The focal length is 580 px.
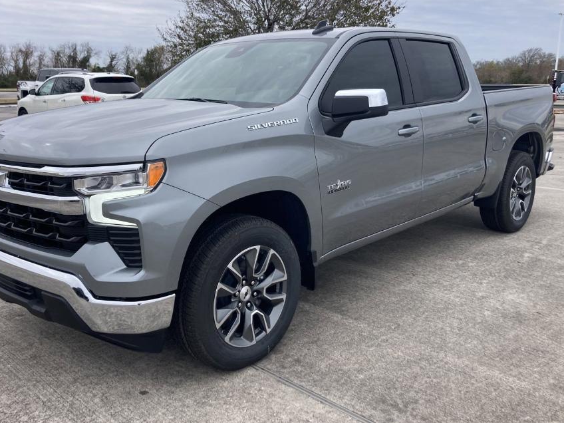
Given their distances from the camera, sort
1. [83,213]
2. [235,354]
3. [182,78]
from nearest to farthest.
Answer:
[83,213]
[235,354]
[182,78]

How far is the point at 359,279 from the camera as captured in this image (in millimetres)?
4623

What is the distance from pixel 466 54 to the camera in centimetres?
525

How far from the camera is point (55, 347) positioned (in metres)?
3.45

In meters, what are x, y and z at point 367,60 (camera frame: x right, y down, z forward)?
(0.59, -1.05, 4.03)

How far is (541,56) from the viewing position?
201 ft

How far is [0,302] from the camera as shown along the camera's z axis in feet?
13.4

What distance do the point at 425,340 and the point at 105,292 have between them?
196 cm

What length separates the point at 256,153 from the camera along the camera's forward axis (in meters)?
3.11

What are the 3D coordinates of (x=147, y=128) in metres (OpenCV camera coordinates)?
(-0.68, -0.42, 2.90)

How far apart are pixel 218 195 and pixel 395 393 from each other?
1.34 meters

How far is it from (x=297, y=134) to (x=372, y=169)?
2.45 feet

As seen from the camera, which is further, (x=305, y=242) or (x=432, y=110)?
(x=432, y=110)

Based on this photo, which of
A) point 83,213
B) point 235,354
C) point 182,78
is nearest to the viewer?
point 83,213

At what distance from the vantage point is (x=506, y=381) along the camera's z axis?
3.12m

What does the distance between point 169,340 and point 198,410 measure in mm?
873

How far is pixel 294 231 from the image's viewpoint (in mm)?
3574

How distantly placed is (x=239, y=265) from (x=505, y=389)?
1.51m

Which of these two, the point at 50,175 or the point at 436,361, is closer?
the point at 50,175

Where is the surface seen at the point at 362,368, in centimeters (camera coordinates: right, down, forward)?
(44, 86, 322)

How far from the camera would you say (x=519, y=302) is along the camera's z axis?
4.17 m

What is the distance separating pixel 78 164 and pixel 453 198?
3249mm

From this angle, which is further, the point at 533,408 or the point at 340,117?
the point at 340,117
